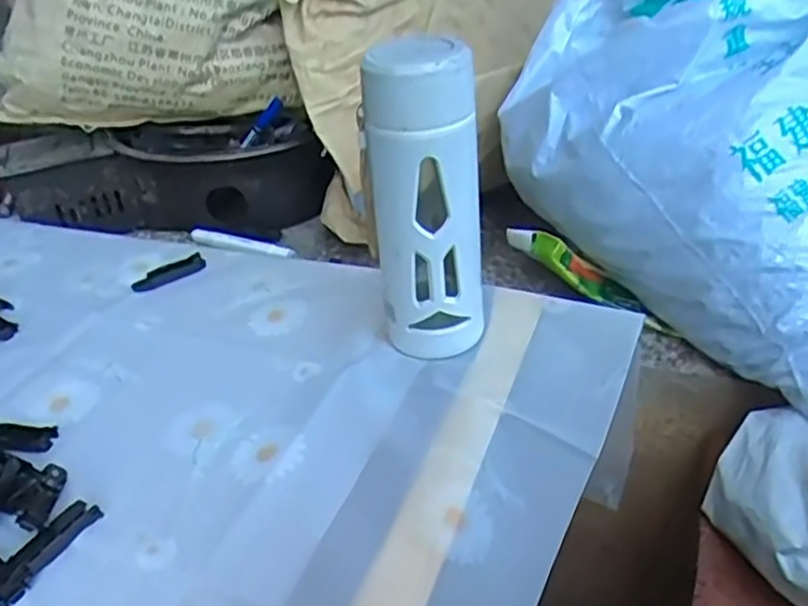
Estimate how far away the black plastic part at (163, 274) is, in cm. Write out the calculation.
Endpoints: (131, 288), (204, 259)
Real size ≈ 7.0 cm
Size in pixels = √((204 - 131)² + (288 - 259)²) = 79 px
Focal length ≈ 730 px
Distance = focal length · real size / size in pixels = 730 · 7.0 / 79 = 64.7 cm
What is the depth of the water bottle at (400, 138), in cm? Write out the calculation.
Endpoints: (416, 35), (429, 359)
Real size ≈ 21.8 cm
Size in pixels = √((429 - 416)² + (359 - 35)²) = 324 px
Distance = focal length · real size / size in pixels = 730 · 21.8 / 324 = 49.1 cm
